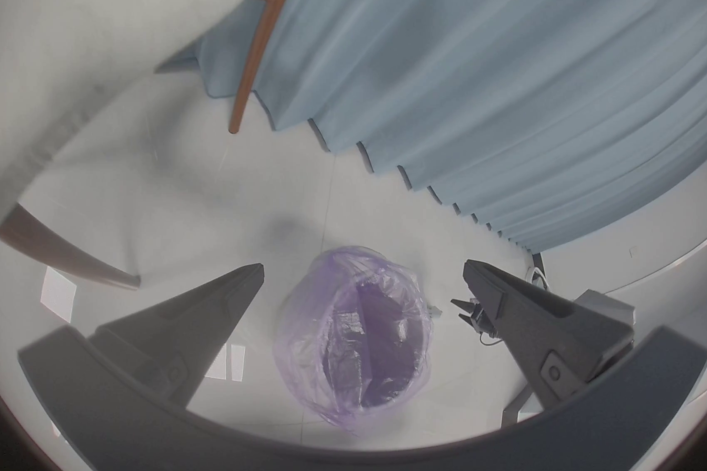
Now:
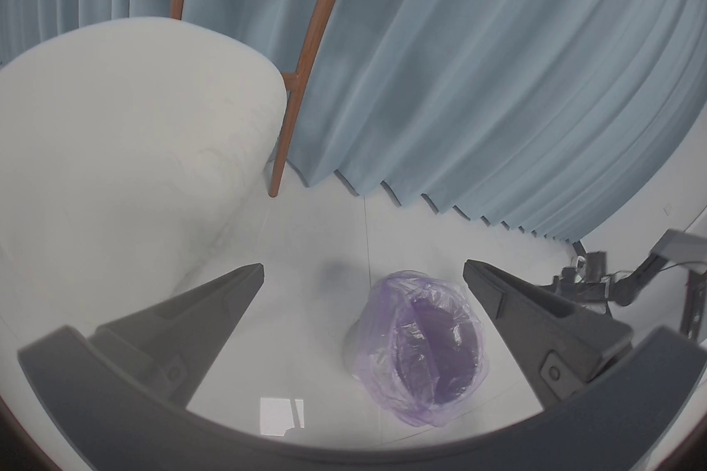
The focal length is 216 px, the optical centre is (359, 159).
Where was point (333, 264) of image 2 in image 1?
[284, 221]
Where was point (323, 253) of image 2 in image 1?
[276, 206]
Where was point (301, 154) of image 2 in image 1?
[273, 90]
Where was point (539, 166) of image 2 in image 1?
[527, 167]
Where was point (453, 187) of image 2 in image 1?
[433, 165]
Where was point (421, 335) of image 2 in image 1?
[360, 329]
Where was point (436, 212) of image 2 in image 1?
[409, 188]
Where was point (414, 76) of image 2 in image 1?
[421, 24]
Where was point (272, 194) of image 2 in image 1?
[232, 130]
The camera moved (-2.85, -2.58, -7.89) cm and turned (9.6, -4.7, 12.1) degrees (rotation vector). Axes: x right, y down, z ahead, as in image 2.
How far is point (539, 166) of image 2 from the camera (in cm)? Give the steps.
In image 1: (527, 167)
Lens distortion: too large to triangulate
Depth: about 69.8 cm
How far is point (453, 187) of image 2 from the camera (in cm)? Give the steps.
In image 1: (433, 165)
Lens distortion: small
With the camera's turn undone = (433, 165) rotated by (-9.6, 4.7, -12.1) degrees = (458, 184)
Parallax in x = 458 - 453 = 5 px, too small to triangulate
Depth: about 81.7 cm
